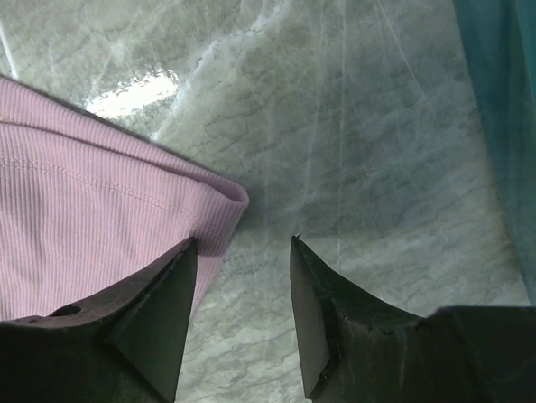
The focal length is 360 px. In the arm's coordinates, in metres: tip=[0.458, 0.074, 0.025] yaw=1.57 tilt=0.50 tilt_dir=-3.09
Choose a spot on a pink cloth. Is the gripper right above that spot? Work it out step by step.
Pink cloth: pixel (69, 202)
Going straight down, the gripper lands at: (243, 236)
Error right in the image ≈ -0.074 m
Error up in the image ≈ 0.017 m
Image right, in the arm's axes = (cos(yaw), sin(yaw)) = (cos(1.57), sin(1.57)) = (0.001, 1.000)
Image up, in the arm's axes = (-sin(yaw), cos(yaw)) = (-1.000, 0.001)
Move = error right × image right + error up × image up = -0.074 × (0.001, 1.000) + 0.017 × (-1.000, 0.001) = (-0.017, -0.074) m
Target = tip + move = (0.458, 0.074) + (-0.017, -0.074) = (0.441, 0.000) m
Distance to move = √((-0.017)² + (-0.074)²) = 0.076 m
Lined up (within 0.02 m)? 0.076 ≥ 0.02, so no
